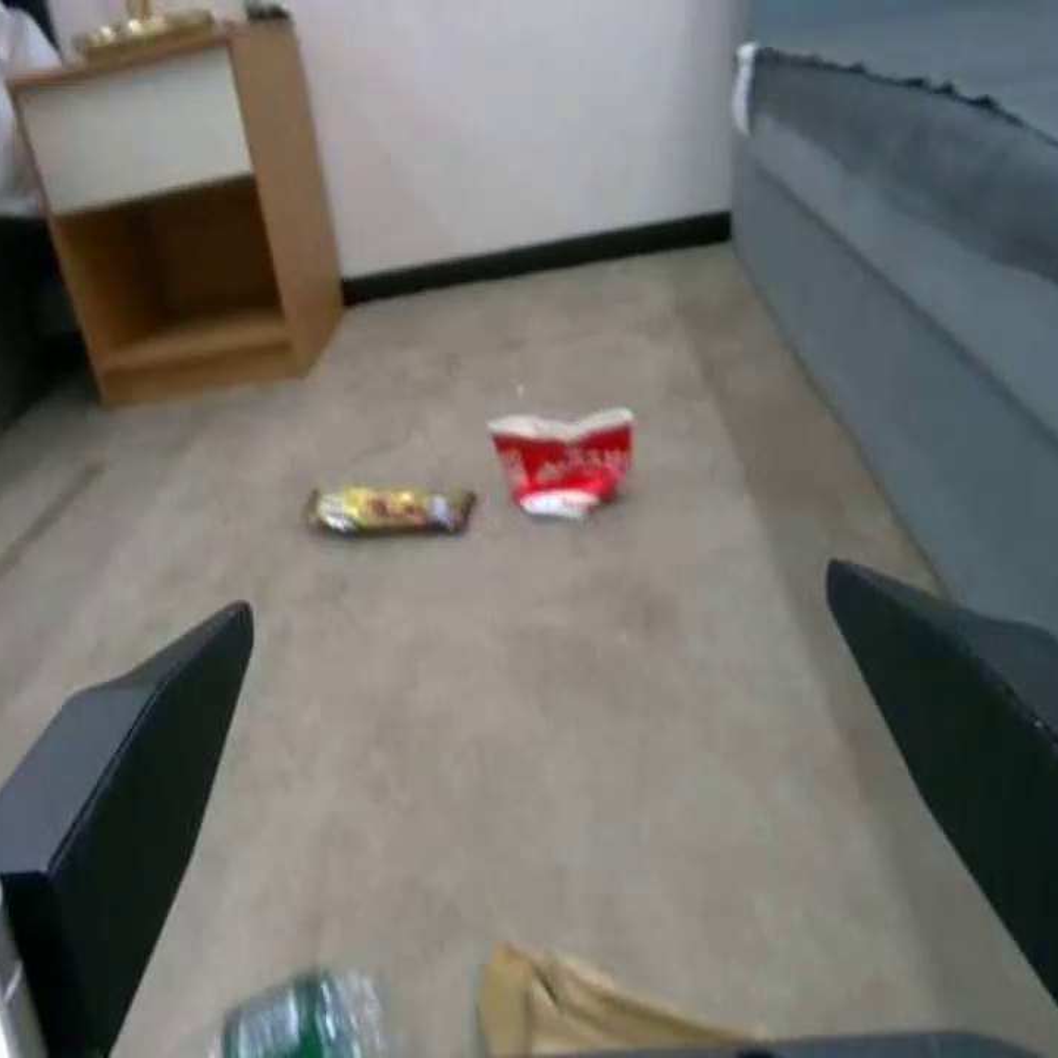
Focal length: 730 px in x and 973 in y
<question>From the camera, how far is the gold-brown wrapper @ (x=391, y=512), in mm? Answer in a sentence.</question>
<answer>The distance between the lens and the gold-brown wrapper @ (x=391, y=512) is 858 mm.</answer>
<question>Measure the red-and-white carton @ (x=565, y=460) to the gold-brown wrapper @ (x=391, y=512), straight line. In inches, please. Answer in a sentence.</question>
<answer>Going straight from the red-and-white carton @ (x=565, y=460) to the gold-brown wrapper @ (x=391, y=512) covers 8.2 in.</answer>
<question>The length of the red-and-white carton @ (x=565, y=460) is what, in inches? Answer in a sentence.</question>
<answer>The actual length of the red-and-white carton @ (x=565, y=460) is close to 5.8 in.</answer>
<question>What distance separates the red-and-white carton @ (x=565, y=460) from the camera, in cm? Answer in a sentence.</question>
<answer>The distance from the camera to the red-and-white carton @ (x=565, y=460) is 80.9 cm.</answer>
